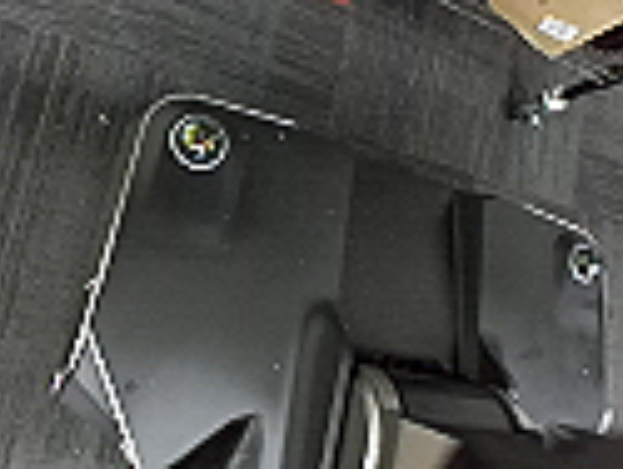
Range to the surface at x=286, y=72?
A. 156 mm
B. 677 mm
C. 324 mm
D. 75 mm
B
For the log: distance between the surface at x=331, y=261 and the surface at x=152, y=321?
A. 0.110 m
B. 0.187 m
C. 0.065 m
B
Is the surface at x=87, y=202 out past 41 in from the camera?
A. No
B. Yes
A
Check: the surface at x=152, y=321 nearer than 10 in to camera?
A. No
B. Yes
A
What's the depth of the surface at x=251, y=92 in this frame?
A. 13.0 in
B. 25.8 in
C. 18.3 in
B
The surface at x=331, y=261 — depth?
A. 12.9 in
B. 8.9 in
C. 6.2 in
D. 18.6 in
D
